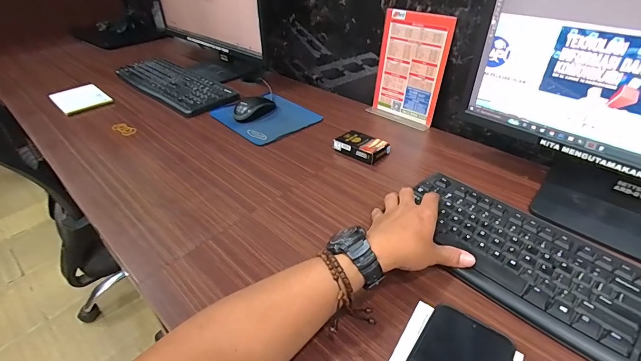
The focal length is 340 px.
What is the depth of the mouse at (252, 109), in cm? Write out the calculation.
Edge pixels: (233, 118), (274, 102)
True span ≈ 10.0 cm
Span in the image = √((274 − 233)² + (118 − 102)²) = 44 px
Depth = focal length × true span / span in the image = 340 × 10.0 / 44 = 77.3 cm
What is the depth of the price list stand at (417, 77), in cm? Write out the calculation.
Edge pixels: (422, 12), (399, 123)
True span ≈ 23.5 cm
Span in the image = √((422 − 399)² + (123 − 12)²) = 113 px
Depth = focal length × true span / span in the image = 340 × 23.5 / 113 = 70.7 cm
